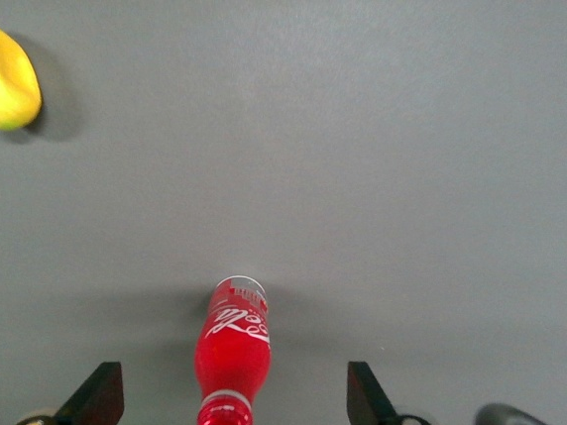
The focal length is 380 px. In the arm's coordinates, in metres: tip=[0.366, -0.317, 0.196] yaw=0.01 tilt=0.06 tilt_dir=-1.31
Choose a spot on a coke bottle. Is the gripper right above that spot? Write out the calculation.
Coke bottle: at (233, 346)
Going straight down, the gripper lands at: (241, 257)
Error right in the image ≈ -0.002 m
Error up in the image ≈ -0.021 m
Image right, in the arm's axes = (cos(yaw), sin(yaw)) = (cos(0.01), sin(0.01)) = (1.000, 0.010)
Image up, in the arm's axes = (-sin(yaw), cos(yaw)) = (-0.010, 1.000)
Move = error right × image right + error up × image up = -0.002 × (1.000, 0.010) + (-0.021) × (-0.010, 1.000) = (-0.002, -0.021) m
Goal = tip + move = (0.366, -0.317) + (-0.002, -0.021) = (0.364, -0.338) m
Distance to move = √((-0.002)² + (-0.021)²) = 0.021 m
Lined up (within 0.02 m)? 0.021 ≥ 0.02, so no
